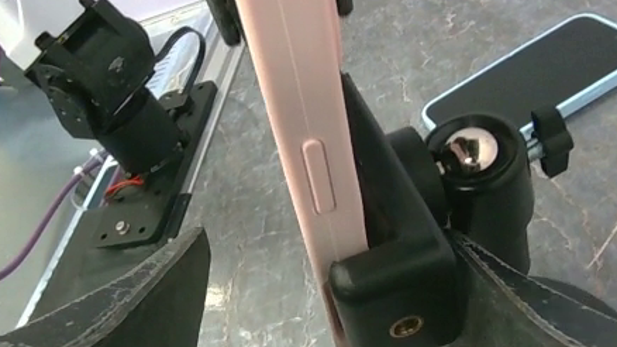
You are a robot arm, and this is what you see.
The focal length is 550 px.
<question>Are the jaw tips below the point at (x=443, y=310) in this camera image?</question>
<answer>no</answer>
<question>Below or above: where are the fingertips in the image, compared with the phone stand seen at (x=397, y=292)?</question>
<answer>above</answer>
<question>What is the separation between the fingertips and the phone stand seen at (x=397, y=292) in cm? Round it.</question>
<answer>5 cm</answer>
